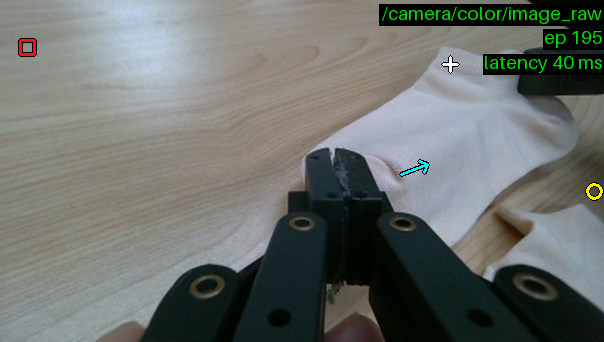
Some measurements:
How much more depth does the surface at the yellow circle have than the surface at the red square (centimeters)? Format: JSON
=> {"result_cm": 6.1}
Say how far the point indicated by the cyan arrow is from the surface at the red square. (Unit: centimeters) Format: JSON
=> {"result_cm": 19.6}
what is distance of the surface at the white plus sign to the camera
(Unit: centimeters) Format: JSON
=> {"result_cm": 19.4}
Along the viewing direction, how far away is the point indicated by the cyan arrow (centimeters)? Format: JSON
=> {"result_cm": 13.4}
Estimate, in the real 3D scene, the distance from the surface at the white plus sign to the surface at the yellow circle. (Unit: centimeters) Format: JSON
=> {"result_cm": 13.4}
